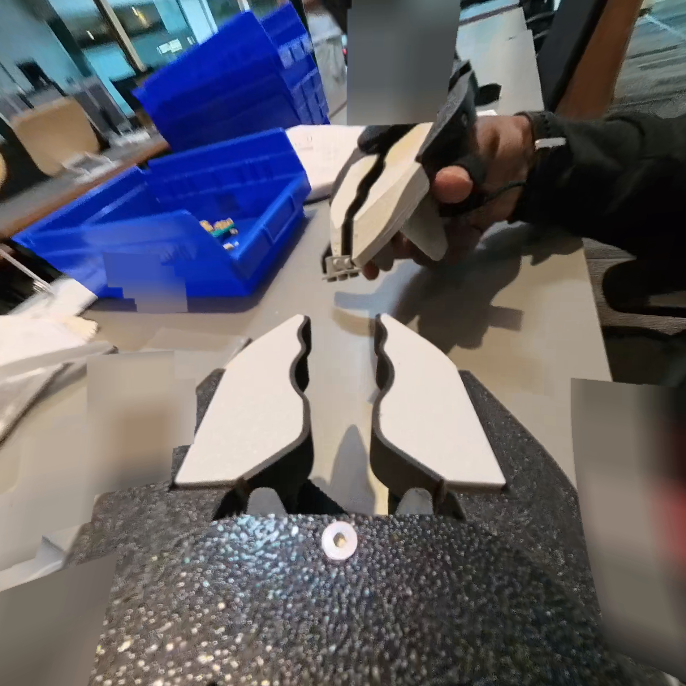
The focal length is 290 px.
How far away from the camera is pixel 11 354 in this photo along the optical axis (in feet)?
1.002

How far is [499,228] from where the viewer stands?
28.6cm

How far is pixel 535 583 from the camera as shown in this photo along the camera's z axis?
45 mm

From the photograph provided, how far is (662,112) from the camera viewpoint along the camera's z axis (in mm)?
1869

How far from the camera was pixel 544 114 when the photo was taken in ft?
0.692

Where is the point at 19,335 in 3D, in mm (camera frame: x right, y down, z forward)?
(-358, -10, 324)

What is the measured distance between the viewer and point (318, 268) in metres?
0.323

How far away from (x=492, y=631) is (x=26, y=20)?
7812 mm

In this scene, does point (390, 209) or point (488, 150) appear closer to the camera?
point (390, 209)

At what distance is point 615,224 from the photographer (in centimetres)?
23.7

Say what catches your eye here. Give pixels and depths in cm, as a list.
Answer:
- blue bin (207, 236): 26.0 cm

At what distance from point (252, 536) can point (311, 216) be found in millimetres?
426

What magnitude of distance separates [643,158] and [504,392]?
209 millimetres

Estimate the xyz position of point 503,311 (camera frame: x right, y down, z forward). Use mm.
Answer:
(122, -25, 219)

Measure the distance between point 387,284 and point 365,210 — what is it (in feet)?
0.450

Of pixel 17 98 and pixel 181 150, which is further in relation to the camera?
pixel 17 98

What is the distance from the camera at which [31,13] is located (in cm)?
422.0
